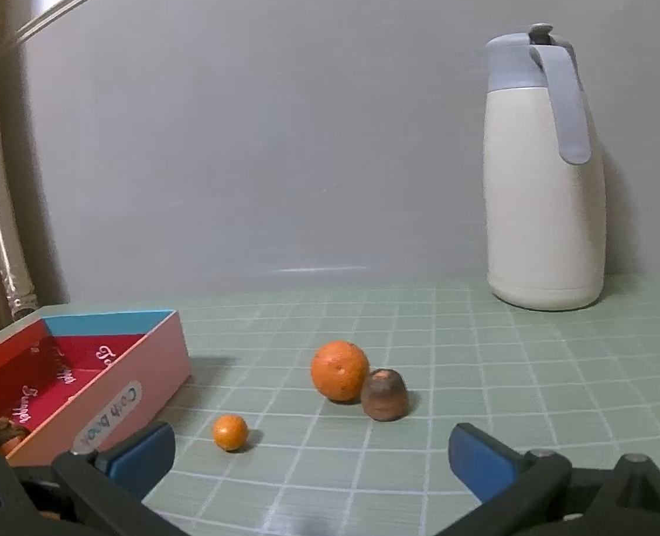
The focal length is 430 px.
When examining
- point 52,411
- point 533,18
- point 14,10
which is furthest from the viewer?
point 14,10

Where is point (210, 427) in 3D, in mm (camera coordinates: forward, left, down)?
(272, 80, 106)

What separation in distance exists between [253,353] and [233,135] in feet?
1.053

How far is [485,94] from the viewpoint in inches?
18.57

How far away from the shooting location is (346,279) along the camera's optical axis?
0.571 metres

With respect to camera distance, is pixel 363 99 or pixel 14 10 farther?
pixel 14 10

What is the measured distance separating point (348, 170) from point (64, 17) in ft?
1.968

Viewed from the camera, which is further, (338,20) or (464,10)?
(338,20)

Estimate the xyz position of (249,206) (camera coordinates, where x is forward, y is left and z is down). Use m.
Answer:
(0.583, 0.108, -0.085)

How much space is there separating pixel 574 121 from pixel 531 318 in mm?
185

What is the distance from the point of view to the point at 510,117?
1.195 ft

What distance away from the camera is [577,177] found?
1.128 ft

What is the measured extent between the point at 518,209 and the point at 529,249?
3.9 cm

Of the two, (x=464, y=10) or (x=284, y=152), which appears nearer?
(x=464, y=10)

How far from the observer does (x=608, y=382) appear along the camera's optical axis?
0.841 ft

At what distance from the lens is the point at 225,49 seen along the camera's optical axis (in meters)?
0.536

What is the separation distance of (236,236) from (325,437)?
15.71 inches

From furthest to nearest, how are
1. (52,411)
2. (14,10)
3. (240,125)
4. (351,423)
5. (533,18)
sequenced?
(14,10) → (240,125) → (533,18) → (52,411) → (351,423)

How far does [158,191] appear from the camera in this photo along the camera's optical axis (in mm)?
614

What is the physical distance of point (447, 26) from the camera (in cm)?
46.1

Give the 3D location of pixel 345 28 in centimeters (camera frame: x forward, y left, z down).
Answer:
(49.2, -2.2, -30.4)

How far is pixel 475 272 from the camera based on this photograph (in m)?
0.524

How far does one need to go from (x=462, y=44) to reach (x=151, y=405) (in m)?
0.502
